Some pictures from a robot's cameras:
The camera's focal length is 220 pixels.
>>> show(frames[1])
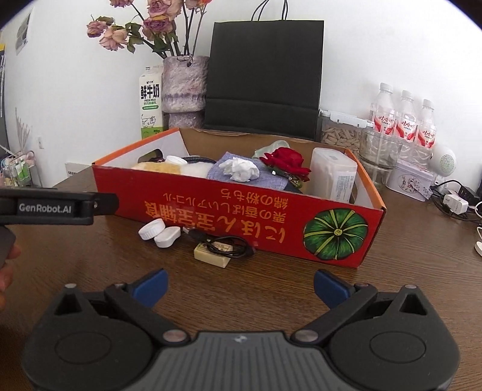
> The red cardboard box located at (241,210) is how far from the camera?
203 mm
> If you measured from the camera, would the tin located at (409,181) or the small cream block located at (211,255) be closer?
the small cream block
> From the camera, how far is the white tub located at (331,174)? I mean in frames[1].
230 mm
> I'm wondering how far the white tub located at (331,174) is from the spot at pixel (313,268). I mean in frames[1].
105 mm
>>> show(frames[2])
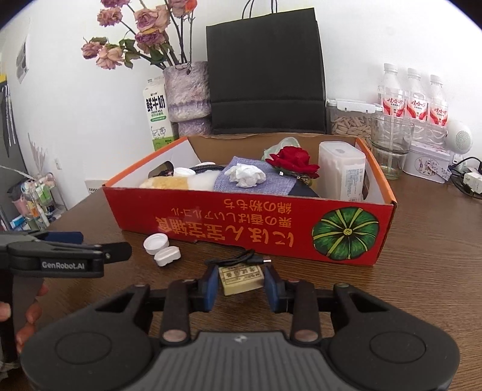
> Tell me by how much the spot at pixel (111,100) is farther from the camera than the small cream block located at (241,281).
570 mm
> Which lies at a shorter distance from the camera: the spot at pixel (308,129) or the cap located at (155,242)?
the cap located at (155,242)
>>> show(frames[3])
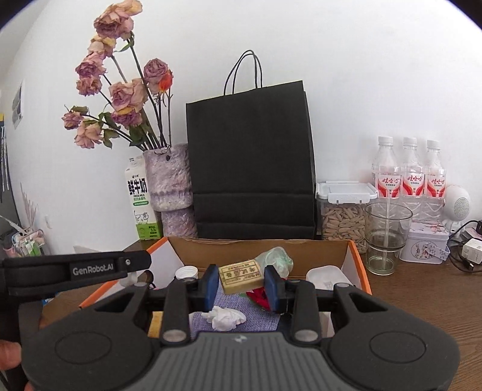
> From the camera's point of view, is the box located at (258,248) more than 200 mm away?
yes
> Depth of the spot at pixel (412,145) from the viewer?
346 mm
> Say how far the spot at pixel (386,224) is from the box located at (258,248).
208 mm
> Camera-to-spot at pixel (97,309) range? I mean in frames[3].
64 mm
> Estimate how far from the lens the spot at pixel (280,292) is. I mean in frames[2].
94 mm
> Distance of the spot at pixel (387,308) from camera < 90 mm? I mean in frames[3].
yes
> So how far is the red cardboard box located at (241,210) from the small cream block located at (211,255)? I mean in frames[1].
49 mm
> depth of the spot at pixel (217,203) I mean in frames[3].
465 mm
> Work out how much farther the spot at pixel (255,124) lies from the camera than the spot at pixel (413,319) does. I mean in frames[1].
408 mm
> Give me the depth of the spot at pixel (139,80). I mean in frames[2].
612 mm
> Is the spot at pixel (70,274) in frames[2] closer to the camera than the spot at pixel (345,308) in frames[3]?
no
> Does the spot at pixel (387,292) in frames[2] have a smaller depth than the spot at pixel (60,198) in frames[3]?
yes
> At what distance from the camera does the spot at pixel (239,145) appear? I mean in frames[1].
402 mm
